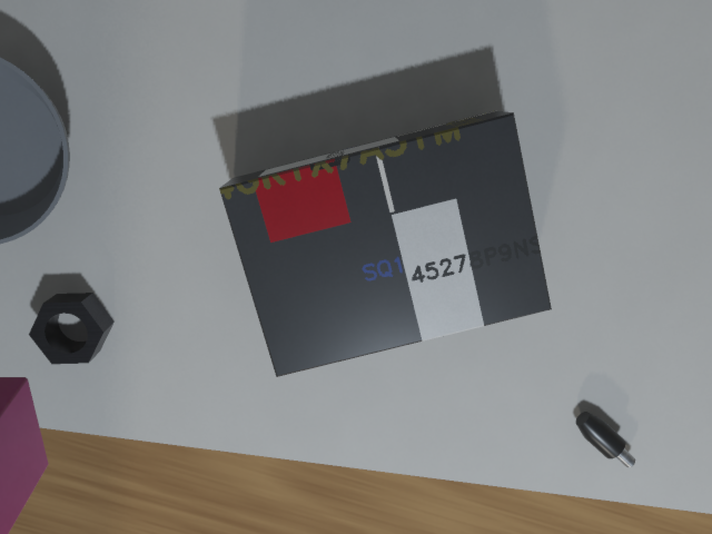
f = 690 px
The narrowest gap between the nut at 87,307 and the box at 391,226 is 6.5 cm.
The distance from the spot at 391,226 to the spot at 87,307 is 12.6 cm.
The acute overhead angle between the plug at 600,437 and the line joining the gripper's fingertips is 43 degrees.
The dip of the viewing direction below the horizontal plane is 76 degrees.
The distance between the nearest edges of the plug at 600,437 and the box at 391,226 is 6.2 cm.
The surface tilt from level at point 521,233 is 0 degrees.
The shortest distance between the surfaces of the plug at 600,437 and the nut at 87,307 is 20.1 cm.
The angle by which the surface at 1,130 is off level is 0 degrees.
